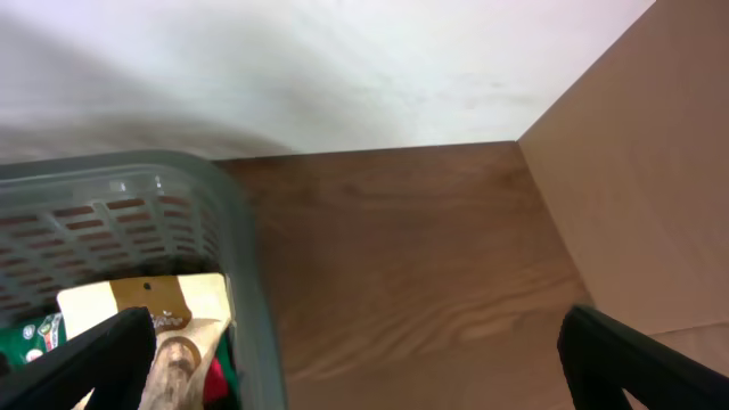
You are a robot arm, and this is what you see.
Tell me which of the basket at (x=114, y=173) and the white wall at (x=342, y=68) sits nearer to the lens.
The basket.
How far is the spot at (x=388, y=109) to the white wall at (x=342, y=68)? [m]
About 0.129 m.
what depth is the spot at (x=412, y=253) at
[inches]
About 23.9 in.
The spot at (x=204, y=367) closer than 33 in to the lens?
Yes.
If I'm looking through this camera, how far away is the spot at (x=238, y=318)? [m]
About 0.241 m.
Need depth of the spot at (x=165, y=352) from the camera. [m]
About 0.330 m.
